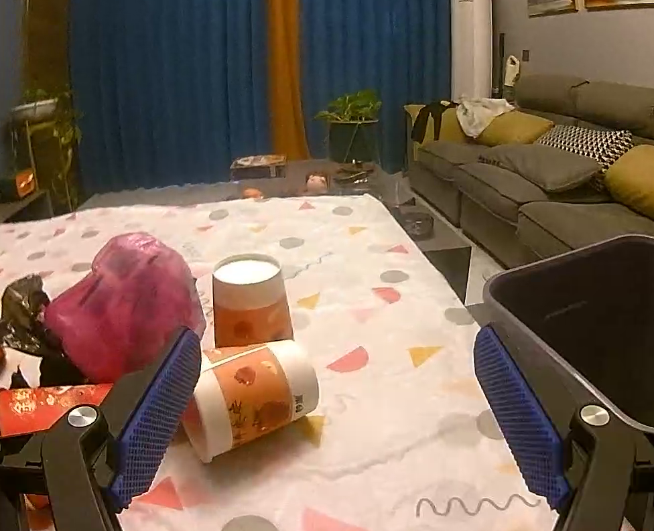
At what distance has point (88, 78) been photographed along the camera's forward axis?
2.80m

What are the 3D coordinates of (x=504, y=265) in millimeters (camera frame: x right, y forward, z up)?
(816, 1794, -11)

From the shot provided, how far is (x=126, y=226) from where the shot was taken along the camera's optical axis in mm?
625

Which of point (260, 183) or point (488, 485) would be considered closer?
point (488, 485)

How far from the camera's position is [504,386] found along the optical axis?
0.09 m

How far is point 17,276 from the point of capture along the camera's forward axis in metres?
0.47

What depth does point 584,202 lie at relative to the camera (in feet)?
5.19

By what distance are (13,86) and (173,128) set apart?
1428mm

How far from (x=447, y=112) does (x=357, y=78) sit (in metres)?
0.89

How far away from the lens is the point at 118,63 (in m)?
2.80

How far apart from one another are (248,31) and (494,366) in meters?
3.42

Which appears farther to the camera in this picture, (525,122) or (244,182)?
(525,122)

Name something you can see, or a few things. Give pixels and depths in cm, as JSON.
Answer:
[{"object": "grey bin", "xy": [640, 325], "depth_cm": 36.3}, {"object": "orange-and-white cup", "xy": [250, 397], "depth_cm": 22.5}]

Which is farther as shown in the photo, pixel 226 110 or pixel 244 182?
pixel 226 110

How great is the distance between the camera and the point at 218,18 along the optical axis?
2795 millimetres

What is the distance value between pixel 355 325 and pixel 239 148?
123.08 inches

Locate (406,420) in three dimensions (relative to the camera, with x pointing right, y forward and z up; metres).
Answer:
(0.054, 0.271, -0.108)

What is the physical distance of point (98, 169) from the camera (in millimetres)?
3123
